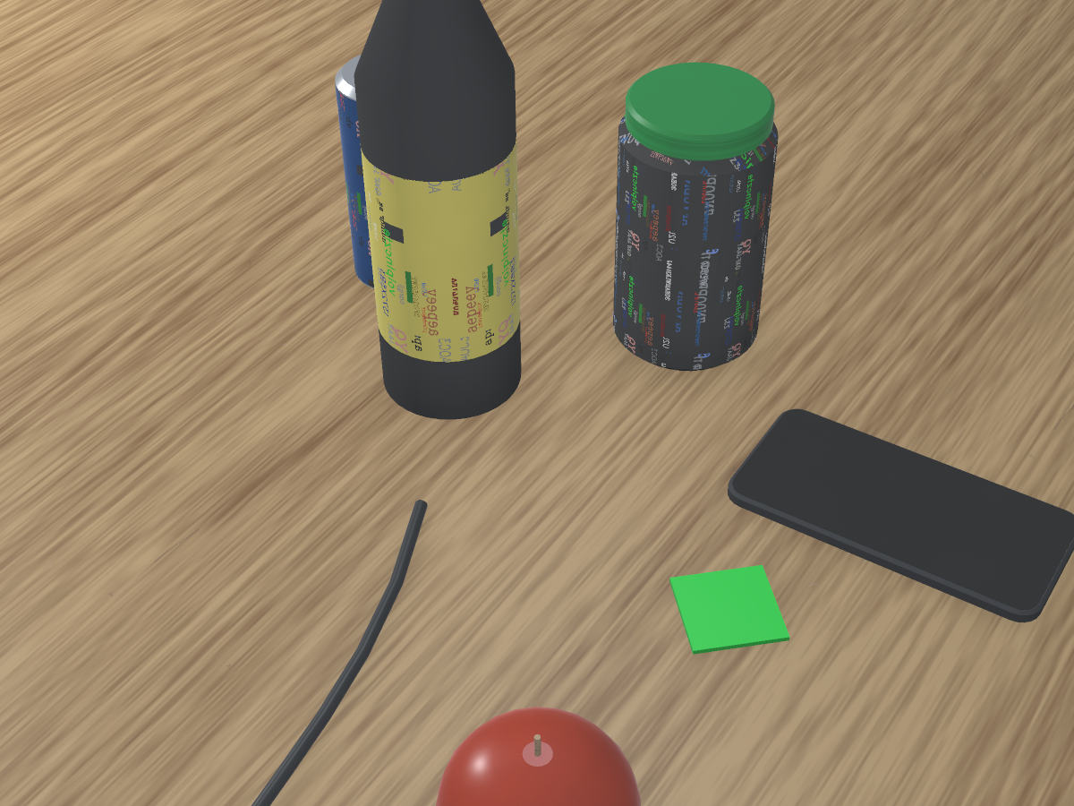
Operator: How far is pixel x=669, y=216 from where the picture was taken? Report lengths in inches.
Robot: Around 31.4 in
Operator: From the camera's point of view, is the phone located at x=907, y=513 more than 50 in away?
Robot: No
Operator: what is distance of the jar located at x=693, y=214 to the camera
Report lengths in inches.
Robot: Around 31.2 in
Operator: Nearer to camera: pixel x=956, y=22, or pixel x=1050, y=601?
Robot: Pixel x=1050, y=601
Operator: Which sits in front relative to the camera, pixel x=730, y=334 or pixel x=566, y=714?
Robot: Pixel x=566, y=714
